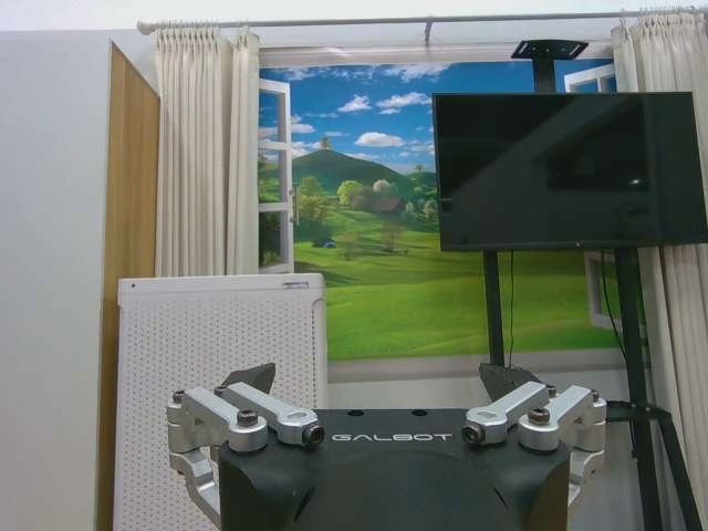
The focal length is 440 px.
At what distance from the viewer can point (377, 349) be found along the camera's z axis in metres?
1.691

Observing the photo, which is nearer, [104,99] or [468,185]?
[104,99]

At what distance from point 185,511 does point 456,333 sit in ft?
3.562

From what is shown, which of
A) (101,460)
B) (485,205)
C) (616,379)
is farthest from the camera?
(616,379)

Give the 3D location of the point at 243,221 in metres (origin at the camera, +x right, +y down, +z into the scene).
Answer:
(-0.408, -0.179, 1.592)

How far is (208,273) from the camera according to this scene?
5.082ft

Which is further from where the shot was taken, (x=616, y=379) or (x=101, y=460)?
(x=616, y=379)

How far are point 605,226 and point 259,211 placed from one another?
1.281 m

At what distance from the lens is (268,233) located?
1.737 m

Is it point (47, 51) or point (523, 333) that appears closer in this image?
point (47, 51)

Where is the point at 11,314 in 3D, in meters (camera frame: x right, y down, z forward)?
(-0.947, 0.121, 1.191)

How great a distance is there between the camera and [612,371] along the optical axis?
5.554 ft

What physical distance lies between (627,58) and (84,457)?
2324 mm

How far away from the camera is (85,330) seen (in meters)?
1.190

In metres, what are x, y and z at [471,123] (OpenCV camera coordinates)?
(0.405, -0.514, 1.513)

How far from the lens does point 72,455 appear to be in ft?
3.780

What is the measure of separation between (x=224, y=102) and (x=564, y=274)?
1492mm

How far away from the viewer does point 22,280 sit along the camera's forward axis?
3.943ft

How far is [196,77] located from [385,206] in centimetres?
87.7

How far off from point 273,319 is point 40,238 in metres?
0.703

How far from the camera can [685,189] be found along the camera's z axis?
153.0 cm

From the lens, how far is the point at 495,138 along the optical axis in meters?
1.514

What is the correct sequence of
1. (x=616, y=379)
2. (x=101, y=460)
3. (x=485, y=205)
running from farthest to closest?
(x=616, y=379) → (x=485, y=205) → (x=101, y=460)
